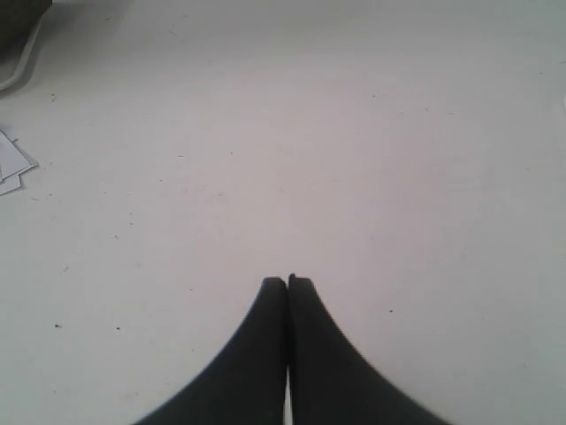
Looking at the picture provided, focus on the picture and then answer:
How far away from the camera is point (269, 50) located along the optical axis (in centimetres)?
49.6

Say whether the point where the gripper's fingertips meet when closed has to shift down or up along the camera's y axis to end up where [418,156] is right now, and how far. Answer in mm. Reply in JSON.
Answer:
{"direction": "up", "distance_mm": 61}

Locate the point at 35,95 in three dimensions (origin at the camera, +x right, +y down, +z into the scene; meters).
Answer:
(-0.249, -0.099, 0.446)

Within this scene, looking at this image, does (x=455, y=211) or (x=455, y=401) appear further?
(x=455, y=211)

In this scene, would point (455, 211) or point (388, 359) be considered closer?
point (388, 359)

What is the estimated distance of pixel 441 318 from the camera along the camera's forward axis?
244 millimetres

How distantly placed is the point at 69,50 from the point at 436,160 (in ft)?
1.427

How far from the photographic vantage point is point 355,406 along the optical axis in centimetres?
6.3

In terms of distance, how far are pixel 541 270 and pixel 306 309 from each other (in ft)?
0.738

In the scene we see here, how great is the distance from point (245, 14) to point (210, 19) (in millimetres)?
45

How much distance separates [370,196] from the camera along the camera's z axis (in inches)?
12.47

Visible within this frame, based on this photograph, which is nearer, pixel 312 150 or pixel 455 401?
pixel 455 401

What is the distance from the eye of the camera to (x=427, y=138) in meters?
0.363

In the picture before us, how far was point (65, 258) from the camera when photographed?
0.952 ft

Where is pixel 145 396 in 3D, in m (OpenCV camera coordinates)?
(-0.069, 0.103, 0.224)

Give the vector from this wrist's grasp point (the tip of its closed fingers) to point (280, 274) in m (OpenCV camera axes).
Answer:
(-0.002, 0.019, 0.152)

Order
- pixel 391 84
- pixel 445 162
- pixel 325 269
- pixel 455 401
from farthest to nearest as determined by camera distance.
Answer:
1. pixel 391 84
2. pixel 445 162
3. pixel 325 269
4. pixel 455 401

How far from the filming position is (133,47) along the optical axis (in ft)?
1.694

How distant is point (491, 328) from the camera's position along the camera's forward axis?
0.238 metres

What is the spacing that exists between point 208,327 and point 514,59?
40.6 centimetres

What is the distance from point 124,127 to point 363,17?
0.329 metres

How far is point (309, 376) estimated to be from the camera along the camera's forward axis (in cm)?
7.3

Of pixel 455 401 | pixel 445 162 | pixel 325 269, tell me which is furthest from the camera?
pixel 445 162

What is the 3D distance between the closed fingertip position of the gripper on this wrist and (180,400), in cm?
5.7

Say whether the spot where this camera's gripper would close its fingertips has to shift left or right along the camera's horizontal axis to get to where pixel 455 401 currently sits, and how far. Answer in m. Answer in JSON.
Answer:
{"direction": "right", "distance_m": 0.082}

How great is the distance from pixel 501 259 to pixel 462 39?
31.3 centimetres

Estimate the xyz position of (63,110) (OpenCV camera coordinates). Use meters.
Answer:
(-0.210, -0.079, 0.422)
